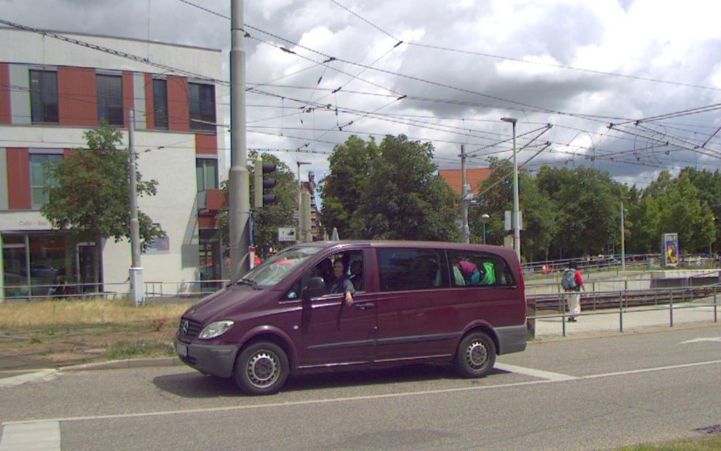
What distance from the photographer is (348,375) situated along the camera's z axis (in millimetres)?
9806

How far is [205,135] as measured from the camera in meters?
39.2

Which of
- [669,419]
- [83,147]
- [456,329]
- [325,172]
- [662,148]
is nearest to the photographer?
[669,419]

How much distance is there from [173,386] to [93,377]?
4.96 ft

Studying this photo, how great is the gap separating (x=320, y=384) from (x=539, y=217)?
1512 inches

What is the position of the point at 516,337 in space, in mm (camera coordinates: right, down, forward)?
(2272, 1581, 10380)

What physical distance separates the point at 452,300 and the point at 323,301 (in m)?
1.98

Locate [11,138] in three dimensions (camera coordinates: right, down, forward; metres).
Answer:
(-17.04, -4.06, 34.14)

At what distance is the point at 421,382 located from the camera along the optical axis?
922cm

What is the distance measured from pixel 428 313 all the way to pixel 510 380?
1.37m

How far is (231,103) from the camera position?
1243 cm

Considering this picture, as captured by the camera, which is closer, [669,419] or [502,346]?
[669,419]

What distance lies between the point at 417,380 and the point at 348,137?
61.5m

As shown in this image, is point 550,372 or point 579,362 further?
point 579,362

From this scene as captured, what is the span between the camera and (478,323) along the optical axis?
32.7 ft

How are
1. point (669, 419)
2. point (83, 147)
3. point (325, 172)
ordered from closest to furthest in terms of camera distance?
point (669, 419), point (83, 147), point (325, 172)

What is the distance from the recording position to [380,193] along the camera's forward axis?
133 feet

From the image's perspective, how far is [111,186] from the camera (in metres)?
30.7

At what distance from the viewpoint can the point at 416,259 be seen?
11324 mm

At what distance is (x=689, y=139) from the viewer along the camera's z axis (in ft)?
86.1

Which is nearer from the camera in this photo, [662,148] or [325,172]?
[662,148]

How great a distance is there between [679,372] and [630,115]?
18.7 m

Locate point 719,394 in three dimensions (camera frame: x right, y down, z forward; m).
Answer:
(4.32, 1.96, 8.61)
